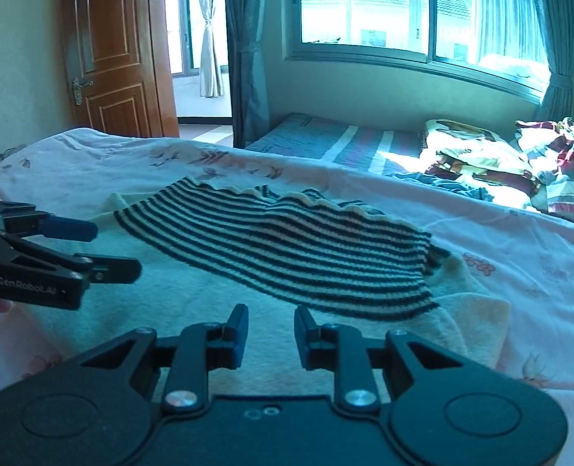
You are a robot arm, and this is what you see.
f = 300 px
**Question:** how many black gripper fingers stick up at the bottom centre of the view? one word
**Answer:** Two

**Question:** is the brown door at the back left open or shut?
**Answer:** It's open

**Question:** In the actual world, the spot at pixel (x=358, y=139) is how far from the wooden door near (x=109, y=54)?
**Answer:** 6.1 feet.

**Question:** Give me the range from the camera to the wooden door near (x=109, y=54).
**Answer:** 5.4 feet.

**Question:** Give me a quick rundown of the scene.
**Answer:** A pale top with dark stripes is lying on a light floral sheet, with black gripper hardware in the foreground and at the left edge. Behind it are a window with curtains, a striped blue surface and some piled patterned fabrics, plus a brown door at the back left.

